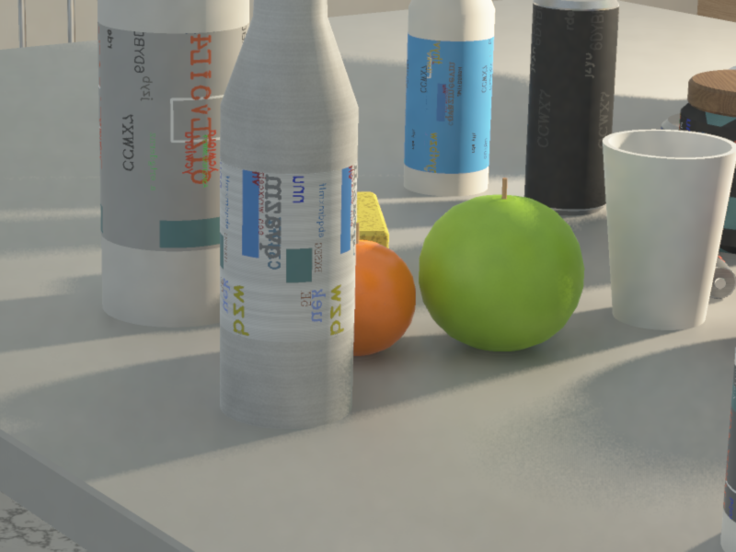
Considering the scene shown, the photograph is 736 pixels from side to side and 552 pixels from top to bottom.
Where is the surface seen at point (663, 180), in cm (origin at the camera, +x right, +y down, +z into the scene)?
(14.7, -4.7, 98.9)

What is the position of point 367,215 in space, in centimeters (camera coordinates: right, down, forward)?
(0.0, -3.3, 107.2)

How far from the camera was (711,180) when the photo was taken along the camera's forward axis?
99.4 centimetres

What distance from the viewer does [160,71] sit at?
97.0 cm

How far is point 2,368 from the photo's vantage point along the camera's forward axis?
941 mm

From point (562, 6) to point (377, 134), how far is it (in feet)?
0.921

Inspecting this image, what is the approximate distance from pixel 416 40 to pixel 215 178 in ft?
1.009

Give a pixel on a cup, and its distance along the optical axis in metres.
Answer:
(664, 223), 0.998 metres

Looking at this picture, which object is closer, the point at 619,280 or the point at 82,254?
the point at 619,280

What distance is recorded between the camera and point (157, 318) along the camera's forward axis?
1.006 metres

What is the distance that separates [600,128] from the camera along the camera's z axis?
1226 millimetres

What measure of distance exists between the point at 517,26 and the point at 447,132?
2.281ft

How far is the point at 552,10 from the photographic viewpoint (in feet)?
3.955

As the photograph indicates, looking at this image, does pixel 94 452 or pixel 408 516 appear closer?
pixel 408 516

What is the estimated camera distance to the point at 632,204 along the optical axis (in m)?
1.002

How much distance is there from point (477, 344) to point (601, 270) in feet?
0.591

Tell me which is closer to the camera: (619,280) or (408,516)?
(408,516)

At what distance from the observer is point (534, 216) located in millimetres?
956
